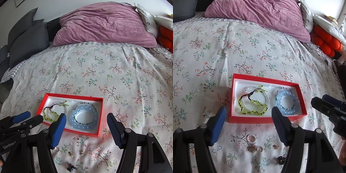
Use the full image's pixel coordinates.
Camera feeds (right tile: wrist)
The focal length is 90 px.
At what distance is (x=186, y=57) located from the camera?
0.207 meters

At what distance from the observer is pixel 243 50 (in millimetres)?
291

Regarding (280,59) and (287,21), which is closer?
(280,59)

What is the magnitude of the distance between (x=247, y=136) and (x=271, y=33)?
1.512 ft

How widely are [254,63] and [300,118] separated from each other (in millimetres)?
228

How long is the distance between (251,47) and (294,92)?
8.42 inches

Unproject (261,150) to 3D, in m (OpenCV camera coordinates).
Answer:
(0.009, 0.142, 0.165)

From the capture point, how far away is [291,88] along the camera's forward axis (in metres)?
0.240

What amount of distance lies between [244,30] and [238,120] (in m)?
0.357

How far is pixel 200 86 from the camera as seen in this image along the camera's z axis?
0.185 metres

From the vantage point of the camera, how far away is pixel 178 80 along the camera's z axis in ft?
0.549

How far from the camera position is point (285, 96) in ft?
0.729

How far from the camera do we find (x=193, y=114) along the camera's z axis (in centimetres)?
14.7

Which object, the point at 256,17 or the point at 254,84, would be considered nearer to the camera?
the point at 254,84

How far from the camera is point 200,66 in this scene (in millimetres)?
211

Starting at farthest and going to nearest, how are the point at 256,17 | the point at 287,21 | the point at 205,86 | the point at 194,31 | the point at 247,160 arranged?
the point at 287,21
the point at 256,17
the point at 194,31
the point at 205,86
the point at 247,160

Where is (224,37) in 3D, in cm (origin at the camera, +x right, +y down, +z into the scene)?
(-12.6, -18.5, 28.0)
